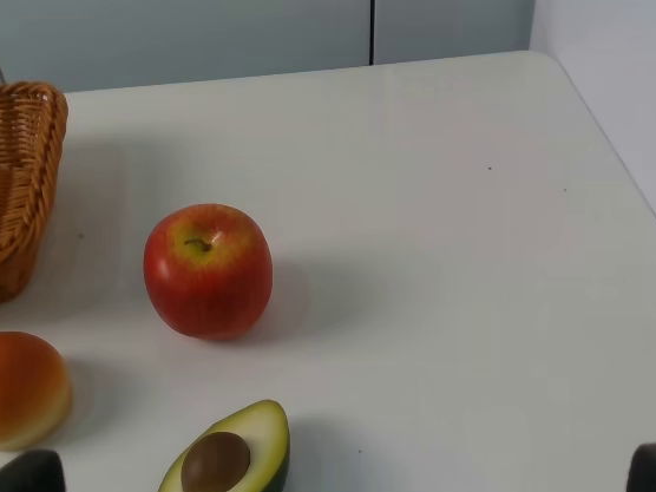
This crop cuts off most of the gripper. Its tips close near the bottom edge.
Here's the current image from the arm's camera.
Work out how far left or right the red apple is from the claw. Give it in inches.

2.7 left

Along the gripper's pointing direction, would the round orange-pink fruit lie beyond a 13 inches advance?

no

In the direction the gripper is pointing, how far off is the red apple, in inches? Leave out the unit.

11.4

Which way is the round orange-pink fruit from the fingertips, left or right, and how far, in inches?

6.8 left

